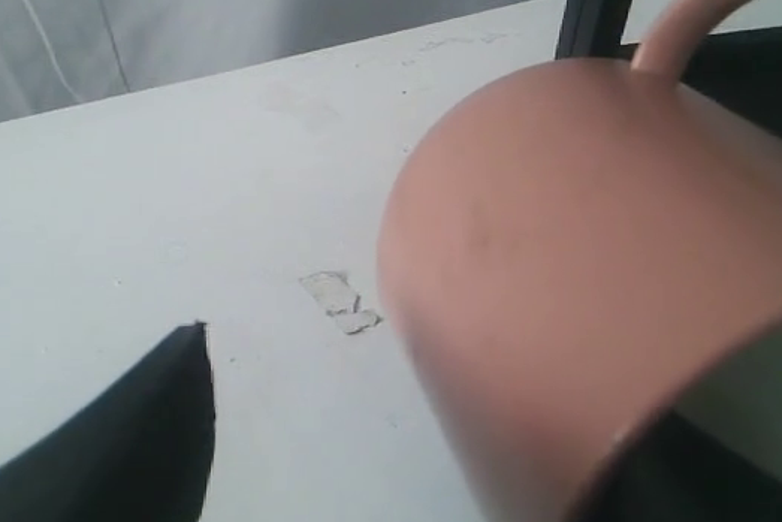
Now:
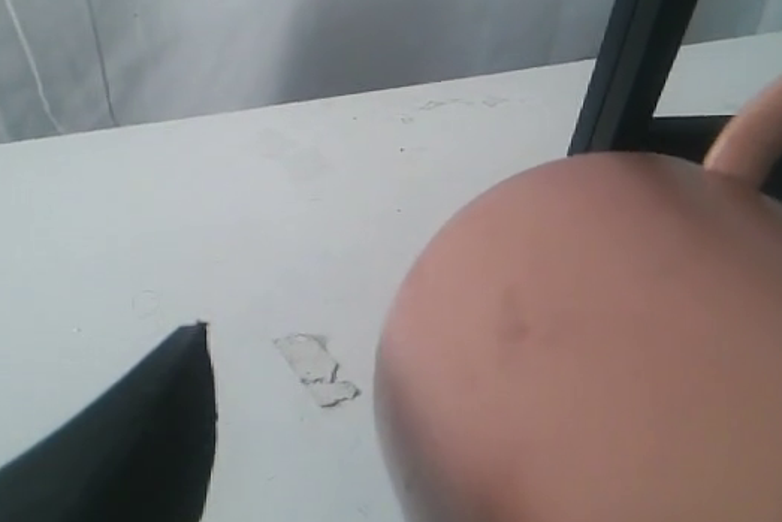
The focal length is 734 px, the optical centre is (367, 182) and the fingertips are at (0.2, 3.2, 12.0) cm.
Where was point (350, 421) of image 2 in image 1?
[374, 344]
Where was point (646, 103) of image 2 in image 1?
[615, 22]
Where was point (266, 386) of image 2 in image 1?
[295, 321]
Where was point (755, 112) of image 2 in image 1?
[670, 16]
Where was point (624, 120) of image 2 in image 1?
[596, 35]
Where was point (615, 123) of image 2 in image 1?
[589, 39]
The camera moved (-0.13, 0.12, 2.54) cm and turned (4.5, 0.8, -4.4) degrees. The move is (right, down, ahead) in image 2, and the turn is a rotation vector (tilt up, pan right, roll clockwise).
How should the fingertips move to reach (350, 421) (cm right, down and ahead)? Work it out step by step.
Same point in image 1: (374, 344)
Lens distortion: small, but the parallax is too slight for a reliable depth
Depth by eye ≈ 35.5 cm
Right of the camera = (x − centre x) × depth ÷ focal length = (350 − 367) × 35.5 ÷ 734 = -0.8 cm
Down from the camera = (y − centre y) × depth ÷ focal length = (421 − 182) × 35.5 ÷ 734 = 11.6 cm
From the fingertips = (right, down, depth) − fingertips = (-0.8, 11.6, 35.5) − (0.2, 3.2, 12.0) = (-1.0, 8.4, 23.5) cm
If I closed now, would that point be between the fingertips? no
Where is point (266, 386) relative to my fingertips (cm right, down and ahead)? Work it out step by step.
Same point in image 1: (295, 321)
Lens distortion: small, but the parallax is too slight for a reliable depth
Depth by eye ≈ 36.7 cm
Right of the camera = (x − centre x) × depth ÷ focal length = (266 − 367) × 36.7 ÷ 734 = -5.1 cm
Down from the camera = (y − centre y) × depth ÷ focal length = (386 − 182) × 36.7 ÷ 734 = 10.2 cm
From the fingertips = (right, down, depth) − fingertips = (-5.1, 10.2, 36.7) − (0.2, 3.2, 12.0) = (-5.3, 7.0, 24.7) cm
If I closed now, would that point be between the fingertips? no
